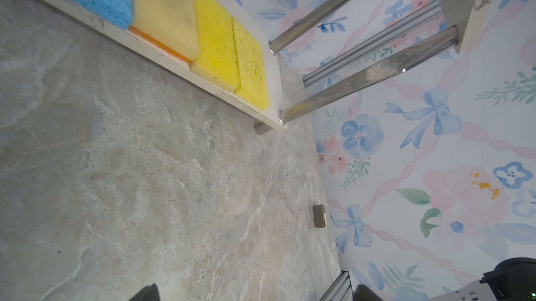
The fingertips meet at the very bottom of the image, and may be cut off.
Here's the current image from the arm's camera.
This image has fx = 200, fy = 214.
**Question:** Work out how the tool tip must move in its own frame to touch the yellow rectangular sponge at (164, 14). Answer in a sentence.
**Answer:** Move the gripper 8.9 centimeters to the left, 13.7 centimeters up and 19.5 centimeters forward.

